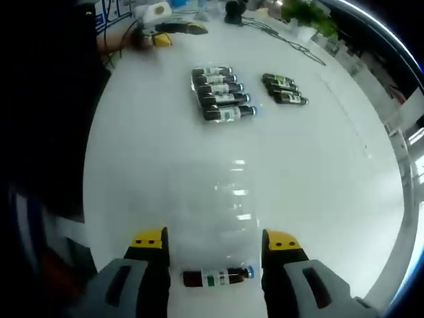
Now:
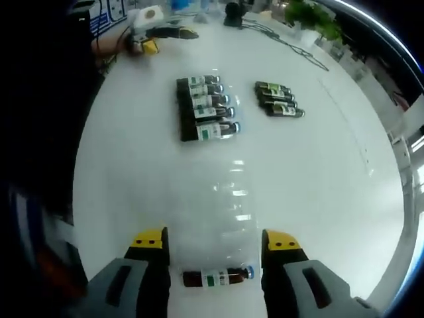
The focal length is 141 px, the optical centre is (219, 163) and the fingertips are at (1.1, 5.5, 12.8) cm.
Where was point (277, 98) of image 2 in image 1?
[283, 88]
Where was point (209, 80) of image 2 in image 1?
[222, 71]
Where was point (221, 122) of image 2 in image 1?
[240, 105]
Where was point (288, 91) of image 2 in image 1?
[292, 83]
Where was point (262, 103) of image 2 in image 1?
[271, 91]
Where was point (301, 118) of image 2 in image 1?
[305, 106]
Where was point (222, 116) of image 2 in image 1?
[239, 101]
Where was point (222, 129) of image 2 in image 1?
[241, 111]
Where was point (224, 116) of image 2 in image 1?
[242, 101]
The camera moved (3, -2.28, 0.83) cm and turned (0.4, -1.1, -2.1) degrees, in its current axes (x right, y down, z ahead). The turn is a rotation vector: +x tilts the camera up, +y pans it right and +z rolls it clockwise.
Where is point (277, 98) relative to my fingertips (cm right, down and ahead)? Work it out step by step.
Match in image 1: (283, 88)
Lens distortion: too large to triangulate
Estimated depth ≈ 19.4 cm
Right of the camera ≈ 9.3 cm
Down from the camera ≈ -10.4 cm
From the fingertips = (right, down, depth) - fingertips = (9.3, -10.4, 19.4) - (1.1, 5.5, 12.8) = (8.2, -15.9, 6.6) cm
If I closed now, would that point be between the fingertips? no
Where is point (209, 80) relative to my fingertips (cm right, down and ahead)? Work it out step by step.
Match in image 1: (222, 71)
Lens distortion: too large to triangulate
Estimated depth ≈ 18.5 cm
Right of the camera ≈ -1.5 cm
Down from the camera ≈ -12.5 cm
From the fingertips = (right, down, depth) - fingertips = (-1.5, -12.5, 18.5) - (1.1, 5.5, 12.8) = (-2.6, -18.0, 5.7) cm
If I closed now, would that point be between the fingertips? no
